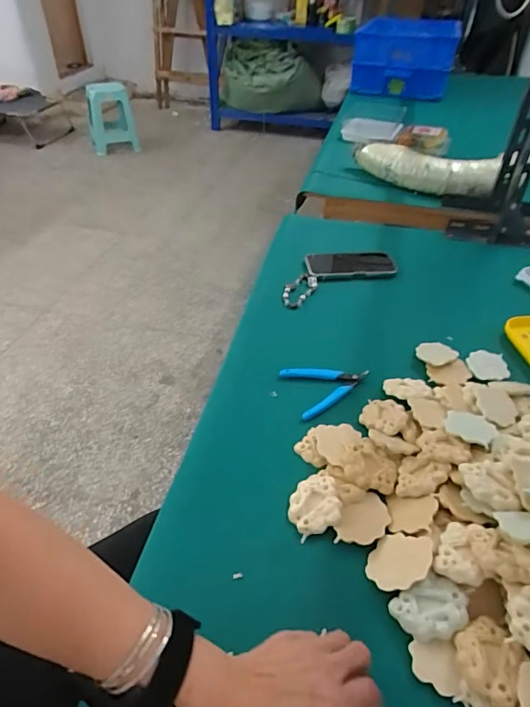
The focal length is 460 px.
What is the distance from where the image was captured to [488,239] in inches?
37.92

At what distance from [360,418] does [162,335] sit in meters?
1.380

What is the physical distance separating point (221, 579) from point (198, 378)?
125.5 centimetres

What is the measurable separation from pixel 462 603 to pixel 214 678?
0.232 meters

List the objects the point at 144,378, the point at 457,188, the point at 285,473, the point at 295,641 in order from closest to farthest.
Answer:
the point at 295,641 < the point at 285,473 < the point at 457,188 < the point at 144,378

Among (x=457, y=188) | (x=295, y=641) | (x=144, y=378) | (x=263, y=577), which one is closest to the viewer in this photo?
(x=295, y=641)

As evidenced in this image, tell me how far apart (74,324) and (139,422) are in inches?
27.13

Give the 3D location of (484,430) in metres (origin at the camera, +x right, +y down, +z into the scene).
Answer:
(0.252, 0.088, 0.531)

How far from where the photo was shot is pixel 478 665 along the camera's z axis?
37.5 centimetres

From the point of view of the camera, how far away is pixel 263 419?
602 mm

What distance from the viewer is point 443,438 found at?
1.746 feet

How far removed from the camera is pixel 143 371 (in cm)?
170.4

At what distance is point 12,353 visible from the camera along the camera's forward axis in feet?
5.927

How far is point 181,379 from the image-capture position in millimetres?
1690

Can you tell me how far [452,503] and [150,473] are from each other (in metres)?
1.044

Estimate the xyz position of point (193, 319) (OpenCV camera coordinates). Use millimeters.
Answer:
(-301, -145, 1950)

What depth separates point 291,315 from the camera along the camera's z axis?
2.531ft

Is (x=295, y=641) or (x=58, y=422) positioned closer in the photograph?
(x=295, y=641)

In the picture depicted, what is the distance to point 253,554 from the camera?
47.0cm

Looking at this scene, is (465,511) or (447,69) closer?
(465,511)

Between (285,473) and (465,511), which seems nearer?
(465,511)

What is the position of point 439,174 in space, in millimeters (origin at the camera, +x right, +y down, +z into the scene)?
(431, -441, 1139)

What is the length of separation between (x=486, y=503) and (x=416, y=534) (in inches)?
2.90
